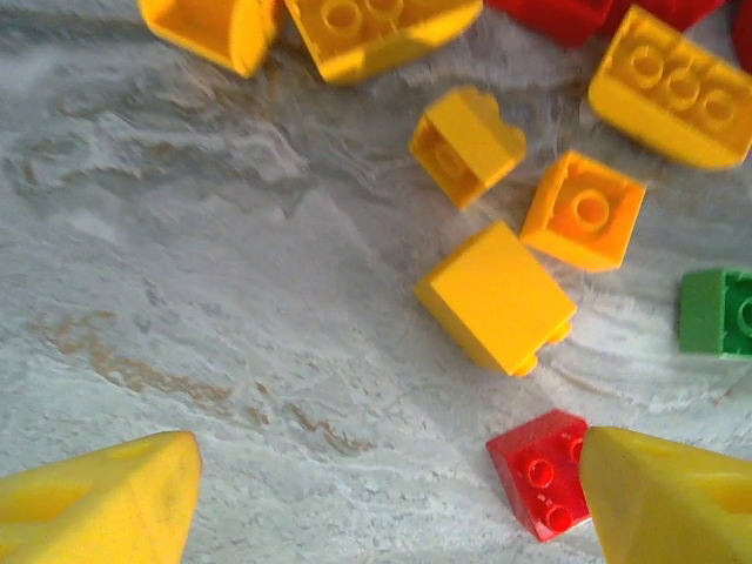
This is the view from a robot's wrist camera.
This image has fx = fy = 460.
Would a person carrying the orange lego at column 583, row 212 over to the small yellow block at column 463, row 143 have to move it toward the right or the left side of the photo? left
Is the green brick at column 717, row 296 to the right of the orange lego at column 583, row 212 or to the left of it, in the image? right
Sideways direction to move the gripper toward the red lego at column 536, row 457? right
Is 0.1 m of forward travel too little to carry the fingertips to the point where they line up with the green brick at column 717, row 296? no
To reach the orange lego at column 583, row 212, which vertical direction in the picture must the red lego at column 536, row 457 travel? up
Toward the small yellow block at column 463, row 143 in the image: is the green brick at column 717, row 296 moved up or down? up
